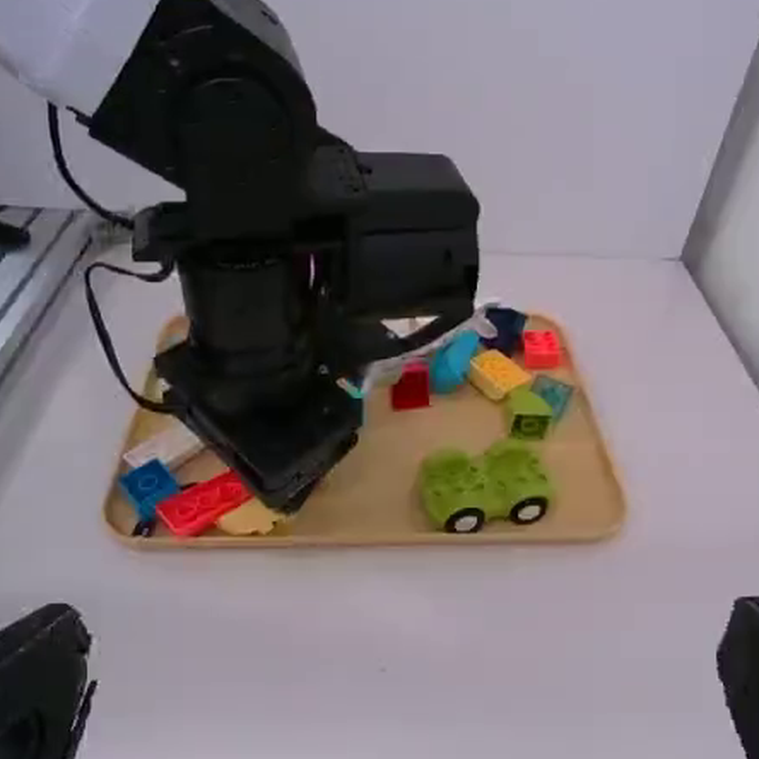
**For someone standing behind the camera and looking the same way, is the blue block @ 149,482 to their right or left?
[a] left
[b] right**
[a]

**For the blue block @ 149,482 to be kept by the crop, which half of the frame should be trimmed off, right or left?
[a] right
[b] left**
[a]

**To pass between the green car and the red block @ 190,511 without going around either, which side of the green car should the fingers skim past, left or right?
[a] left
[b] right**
[a]

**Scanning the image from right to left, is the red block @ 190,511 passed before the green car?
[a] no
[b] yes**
[a]

